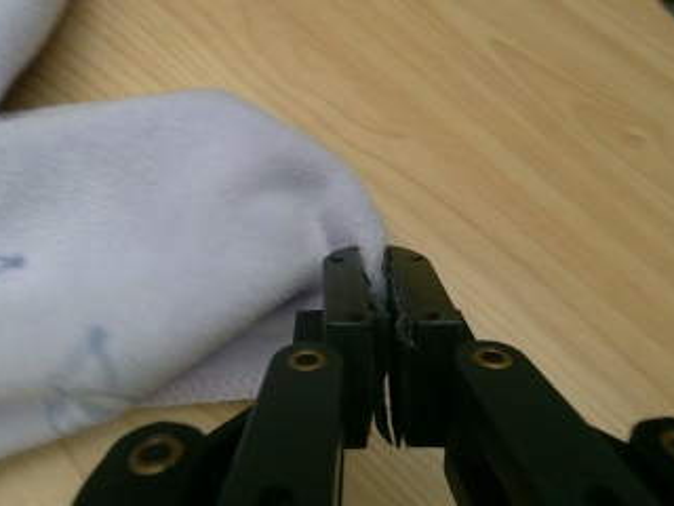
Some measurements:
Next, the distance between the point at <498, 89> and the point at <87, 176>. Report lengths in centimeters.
13.5 centimeters
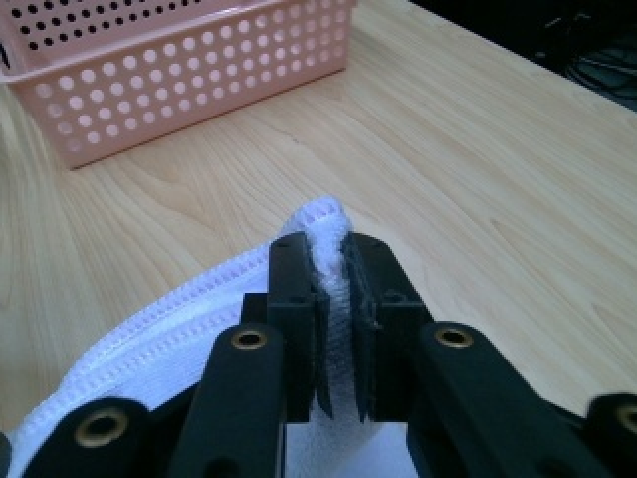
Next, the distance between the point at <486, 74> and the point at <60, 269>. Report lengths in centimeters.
38.9 centimeters
